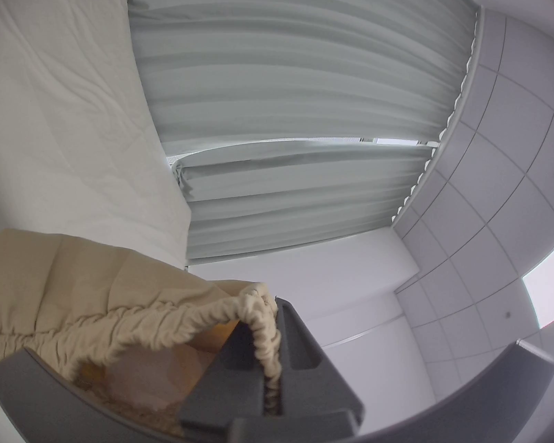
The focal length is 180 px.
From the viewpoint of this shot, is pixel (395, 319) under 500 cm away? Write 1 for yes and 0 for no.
1
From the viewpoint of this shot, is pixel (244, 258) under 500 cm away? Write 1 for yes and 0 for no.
1
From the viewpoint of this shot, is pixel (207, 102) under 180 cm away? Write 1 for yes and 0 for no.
1
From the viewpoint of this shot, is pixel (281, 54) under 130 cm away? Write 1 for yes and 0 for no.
1
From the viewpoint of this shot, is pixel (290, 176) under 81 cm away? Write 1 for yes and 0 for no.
0
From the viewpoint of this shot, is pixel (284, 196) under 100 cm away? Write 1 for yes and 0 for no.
0
